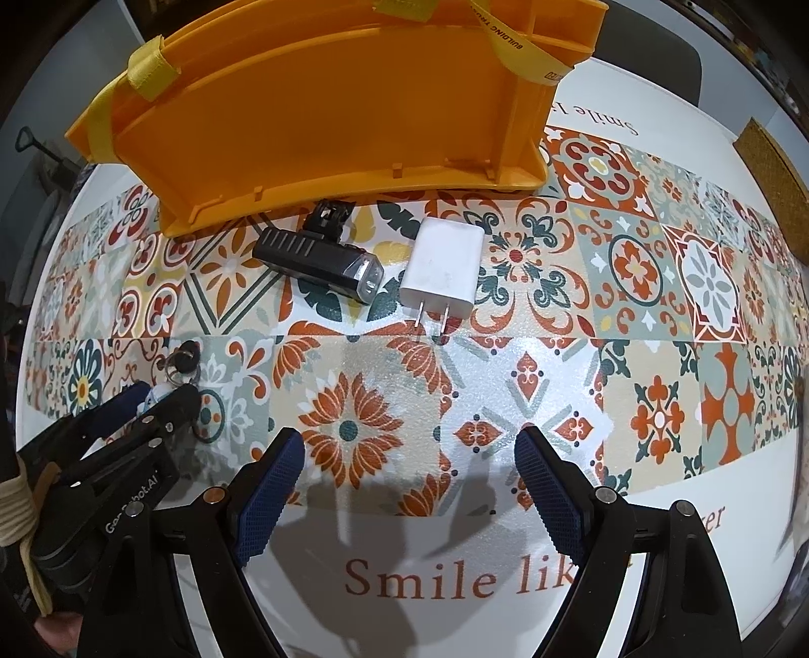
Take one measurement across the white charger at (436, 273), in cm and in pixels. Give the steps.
Real span: about 3.5 cm
Edges: (406, 267), (476, 283)
Apparent span = sqrt((476 - 406)^2 + (283 - 267)^2) = 72 px
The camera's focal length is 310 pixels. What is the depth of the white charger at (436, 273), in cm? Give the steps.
Depth = focal length * real span / apparent span = 310 * 3.5 / 72 = 15.1 cm
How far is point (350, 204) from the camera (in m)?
0.187
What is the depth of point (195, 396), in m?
0.151
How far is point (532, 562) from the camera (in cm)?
12.9
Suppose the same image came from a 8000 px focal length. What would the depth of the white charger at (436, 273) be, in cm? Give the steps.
Depth = focal length * real span / apparent span = 8000 * 3.5 / 72 = 388.9 cm
